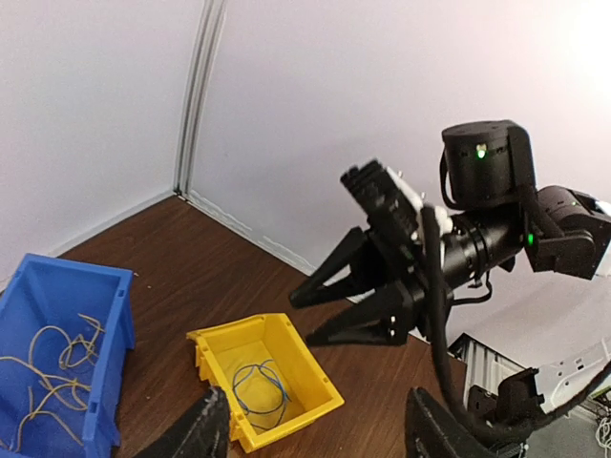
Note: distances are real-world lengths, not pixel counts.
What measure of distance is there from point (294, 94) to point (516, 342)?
64.4 cm

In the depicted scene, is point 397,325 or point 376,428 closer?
point 397,325

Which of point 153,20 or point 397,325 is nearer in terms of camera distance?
point 397,325

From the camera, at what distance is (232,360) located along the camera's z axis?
411 mm

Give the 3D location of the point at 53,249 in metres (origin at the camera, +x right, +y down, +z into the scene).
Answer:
(-0.460, 0.020, 0.442)

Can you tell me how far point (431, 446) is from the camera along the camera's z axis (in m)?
0.067

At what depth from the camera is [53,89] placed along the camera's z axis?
32.0cm

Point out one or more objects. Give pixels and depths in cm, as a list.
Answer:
- blue bin (110,354): 25.5 cm
- yellow bin (310,366): 36.0 cm

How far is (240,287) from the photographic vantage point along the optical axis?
52.4cm

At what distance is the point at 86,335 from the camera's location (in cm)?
34.8

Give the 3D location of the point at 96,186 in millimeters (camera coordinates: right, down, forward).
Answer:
(-394, -94, 489)

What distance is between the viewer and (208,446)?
7.3 centimetres

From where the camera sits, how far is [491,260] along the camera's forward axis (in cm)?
23.6

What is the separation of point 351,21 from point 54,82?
458 millimetres

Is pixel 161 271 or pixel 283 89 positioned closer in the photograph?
pixel 161 271

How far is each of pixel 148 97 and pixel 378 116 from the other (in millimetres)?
414

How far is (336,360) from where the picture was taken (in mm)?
468

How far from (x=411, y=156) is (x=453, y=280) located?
311 mm
